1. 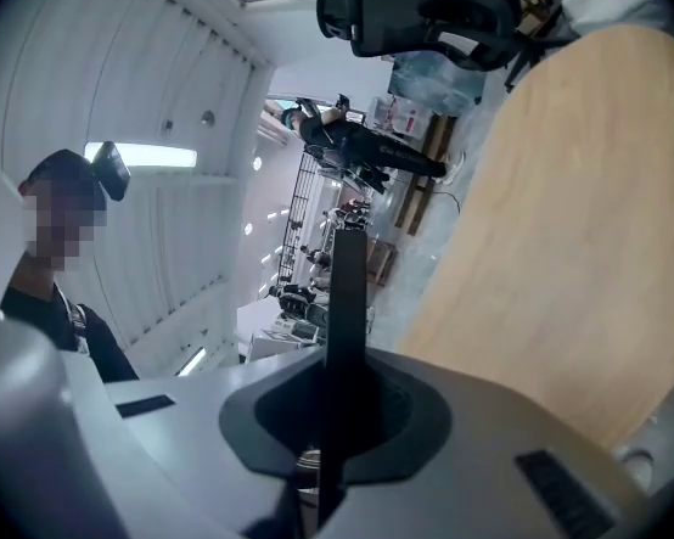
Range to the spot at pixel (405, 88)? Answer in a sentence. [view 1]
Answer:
The z-distance from the camera to the spot at pixel (405, 88) is 1.22 m.
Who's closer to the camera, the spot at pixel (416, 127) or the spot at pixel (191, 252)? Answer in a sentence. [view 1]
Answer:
Measured from the camera, the closer of the spot at pixel (416, 127) and the spot at pixel (191, 252) is the spot at pixel (416, 127).
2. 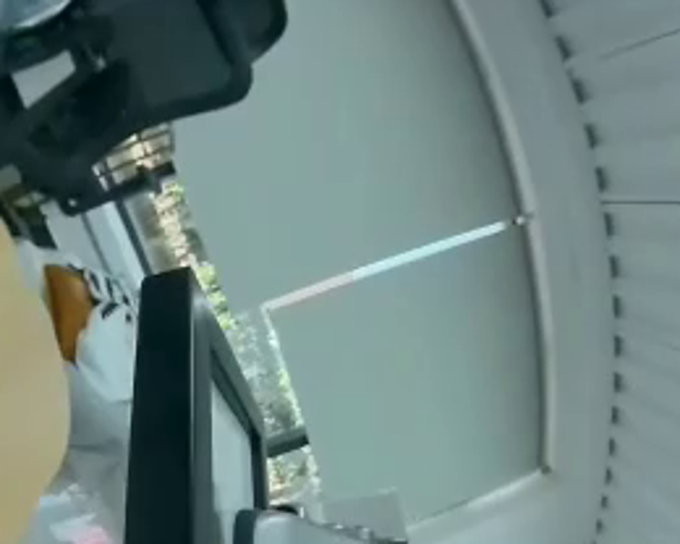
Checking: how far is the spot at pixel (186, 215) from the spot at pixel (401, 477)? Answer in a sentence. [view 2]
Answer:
The vector from the spot at pixel (186, 215) to the spot at pixel (401, 477) has a length of 1.98 m.
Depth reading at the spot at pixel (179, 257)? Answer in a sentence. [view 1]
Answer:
The spot at pixel (179, 257) sits 2.02 m from the camera.
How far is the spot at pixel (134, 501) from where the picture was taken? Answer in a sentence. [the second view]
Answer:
The spot at pixel (134, 501) lies at roughly 0.07 m from the camera.
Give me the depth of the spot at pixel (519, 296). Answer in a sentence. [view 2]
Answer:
The spot at pixel (519, 296) lies at roughly 2.41 m from the camera.
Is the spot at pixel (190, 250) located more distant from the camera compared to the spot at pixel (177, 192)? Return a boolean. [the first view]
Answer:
true
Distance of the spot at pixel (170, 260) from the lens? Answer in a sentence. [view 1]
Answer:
The depth of the spot at pixel (170, 260) is 1.88 m.
